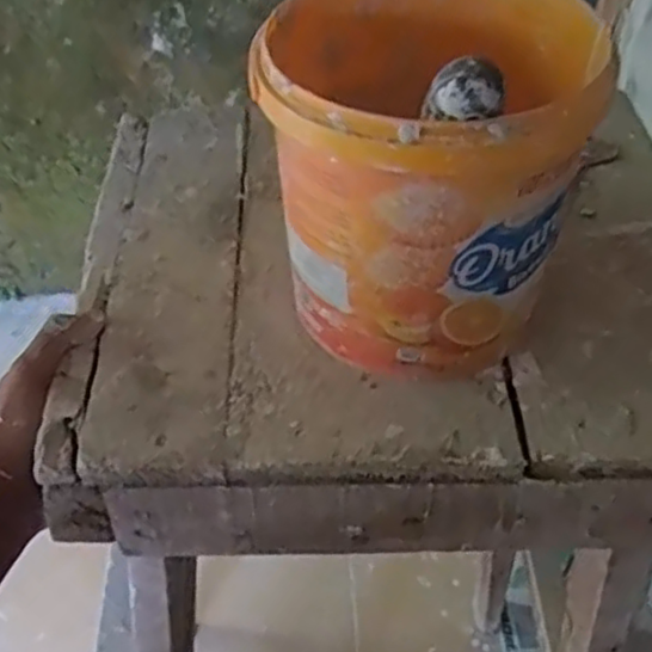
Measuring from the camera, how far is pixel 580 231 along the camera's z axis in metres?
0.52

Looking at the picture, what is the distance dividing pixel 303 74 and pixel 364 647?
4.234 feet

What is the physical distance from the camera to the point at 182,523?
1.400ft

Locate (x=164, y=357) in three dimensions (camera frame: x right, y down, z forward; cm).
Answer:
(-9.2, 1.8, 45.3)

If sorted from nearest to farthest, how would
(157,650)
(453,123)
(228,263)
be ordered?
(453,123) → (228,263) → (157,650)

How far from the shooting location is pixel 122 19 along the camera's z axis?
156.0cm

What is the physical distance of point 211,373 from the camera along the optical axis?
17.50 inches

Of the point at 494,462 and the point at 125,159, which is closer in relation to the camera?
the point at 494,462

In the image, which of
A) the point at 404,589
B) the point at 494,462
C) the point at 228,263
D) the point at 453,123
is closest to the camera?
the point at 453,123

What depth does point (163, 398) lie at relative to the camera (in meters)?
0.43

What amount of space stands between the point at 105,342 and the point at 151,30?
124.8 centimetres

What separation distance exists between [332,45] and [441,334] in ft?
0.55

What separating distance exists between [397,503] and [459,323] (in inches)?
3.90

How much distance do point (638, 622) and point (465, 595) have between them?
904mm

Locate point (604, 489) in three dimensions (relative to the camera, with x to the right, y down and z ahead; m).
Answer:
(0.144, 0.084, 0.414)

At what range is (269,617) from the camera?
1.51 metres

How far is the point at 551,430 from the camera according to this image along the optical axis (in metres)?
0.41

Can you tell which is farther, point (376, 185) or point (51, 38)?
point (51, 38)

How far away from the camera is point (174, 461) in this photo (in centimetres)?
40.3

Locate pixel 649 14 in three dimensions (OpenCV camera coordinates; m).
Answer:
(0.350, -0.337, 0.874)

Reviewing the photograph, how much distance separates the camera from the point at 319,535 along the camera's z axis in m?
0.43

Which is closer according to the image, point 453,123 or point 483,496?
point 453,123

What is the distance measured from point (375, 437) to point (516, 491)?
0.256ft
